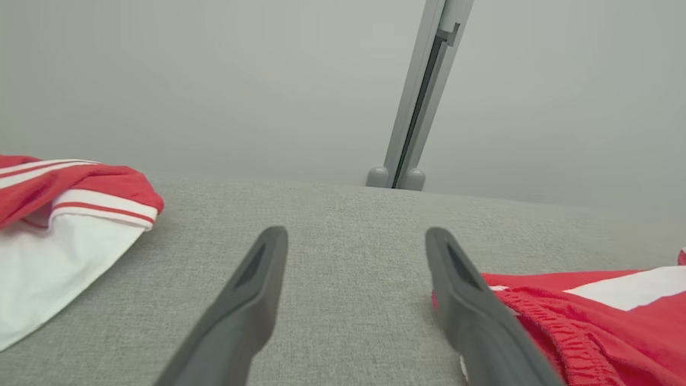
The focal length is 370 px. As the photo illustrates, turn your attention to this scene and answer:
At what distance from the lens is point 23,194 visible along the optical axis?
0.242 m

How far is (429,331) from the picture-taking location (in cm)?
23.4

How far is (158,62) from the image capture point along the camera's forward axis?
56.8cm

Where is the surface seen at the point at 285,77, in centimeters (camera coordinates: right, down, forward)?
(-8.8, -18.0, 59.7)

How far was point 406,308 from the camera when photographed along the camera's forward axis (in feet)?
0.816

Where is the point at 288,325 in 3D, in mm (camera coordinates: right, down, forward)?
(-33, 81, 226)

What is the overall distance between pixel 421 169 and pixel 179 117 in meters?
0.434

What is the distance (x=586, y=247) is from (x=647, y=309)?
112mm

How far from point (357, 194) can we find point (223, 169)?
373 mm

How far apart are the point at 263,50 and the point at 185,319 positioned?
454 millimetres

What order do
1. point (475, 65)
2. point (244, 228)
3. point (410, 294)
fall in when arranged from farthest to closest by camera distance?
1. point (475, 65)
2. point (244, 228)
3. point (410, 294)

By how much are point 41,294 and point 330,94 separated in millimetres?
486

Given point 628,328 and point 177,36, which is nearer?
point 628,328

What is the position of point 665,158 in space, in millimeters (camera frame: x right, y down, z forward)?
(715, -79, 764)

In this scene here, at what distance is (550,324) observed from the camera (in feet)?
0.666

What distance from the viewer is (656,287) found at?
27.1 cm

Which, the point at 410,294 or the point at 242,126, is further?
the point at 242,126

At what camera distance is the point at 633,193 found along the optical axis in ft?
2.653

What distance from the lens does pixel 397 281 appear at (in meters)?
0.269

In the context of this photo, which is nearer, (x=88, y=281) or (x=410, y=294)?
(x=88, y=281)

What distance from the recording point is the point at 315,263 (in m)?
0.275

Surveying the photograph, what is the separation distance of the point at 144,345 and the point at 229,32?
0.474 metres

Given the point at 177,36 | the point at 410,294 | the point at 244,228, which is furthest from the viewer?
the point at 177,36
